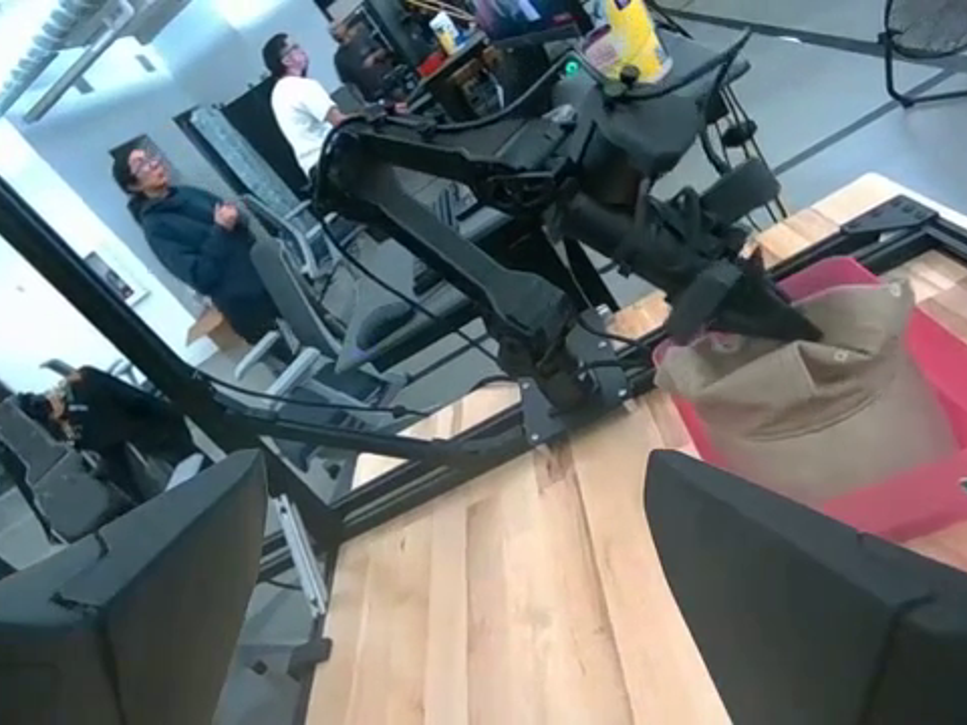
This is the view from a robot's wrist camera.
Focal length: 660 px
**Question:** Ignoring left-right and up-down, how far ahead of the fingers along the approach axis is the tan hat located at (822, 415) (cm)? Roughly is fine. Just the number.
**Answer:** 31

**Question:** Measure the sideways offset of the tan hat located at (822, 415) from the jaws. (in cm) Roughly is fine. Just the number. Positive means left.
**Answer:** -28

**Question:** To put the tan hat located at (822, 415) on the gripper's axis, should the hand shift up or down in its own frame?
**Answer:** down

